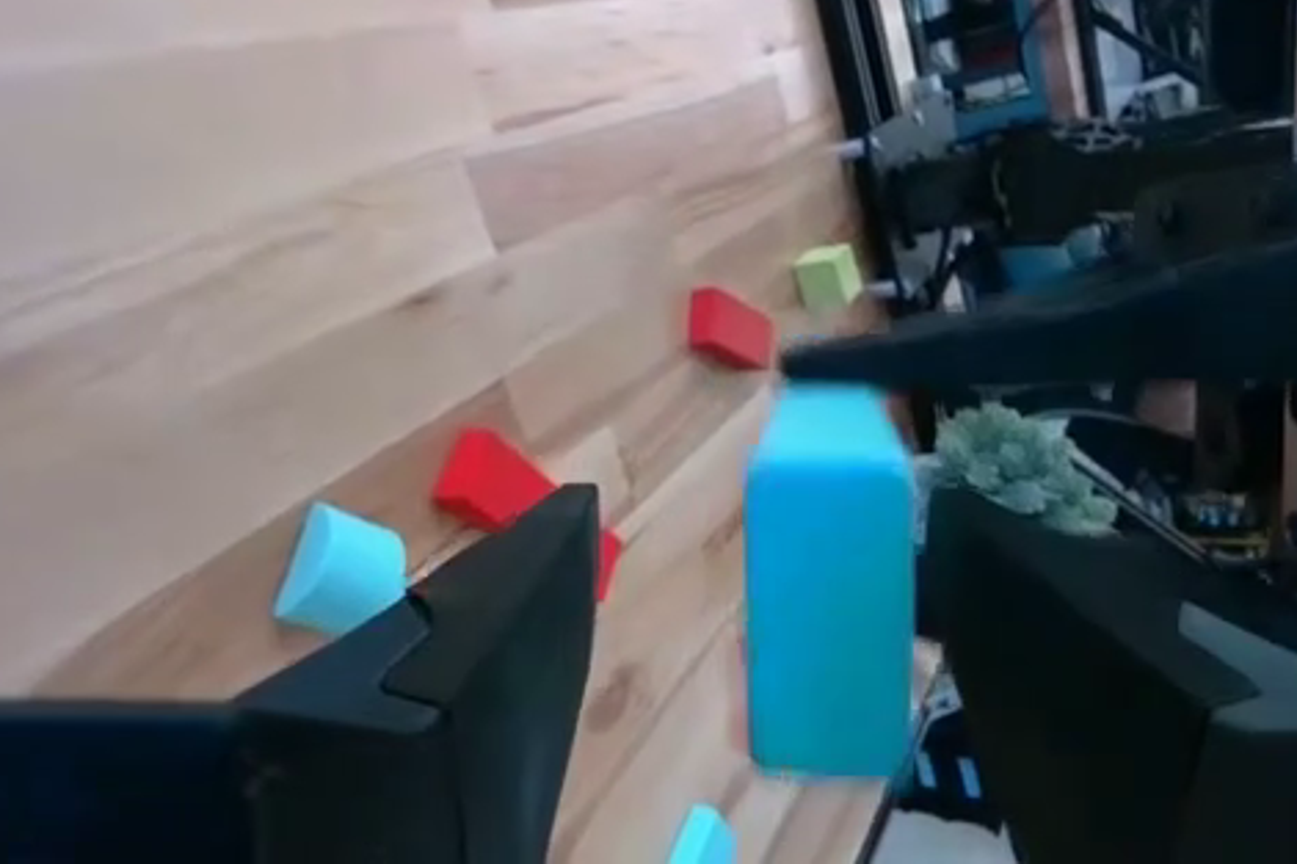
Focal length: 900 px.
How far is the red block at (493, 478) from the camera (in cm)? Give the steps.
Actual span ≈ 3.2 cm
Opposite edges: (461, 519), (516, 451)
Span in pixels = √((516 - 461)² + (519 - 451)²) = 87 px
Distance = focal length × actual span / span in pixels = 900 × 3.2 / 87 = 33.1 cm
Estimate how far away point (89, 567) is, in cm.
22.5
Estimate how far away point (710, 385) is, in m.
0.47
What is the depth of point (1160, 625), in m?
0.07
